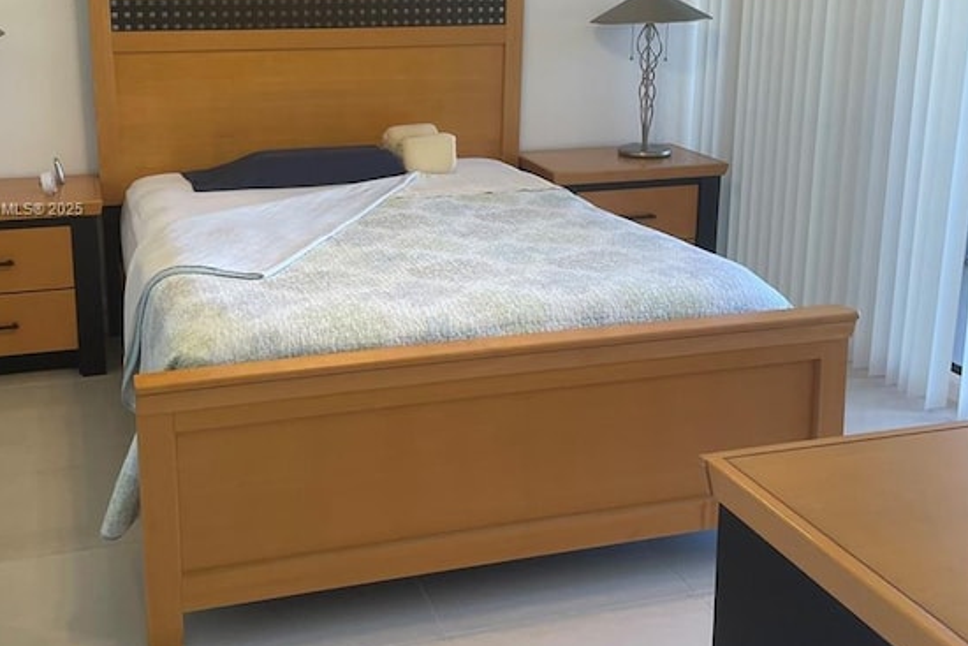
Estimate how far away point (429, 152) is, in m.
4.03
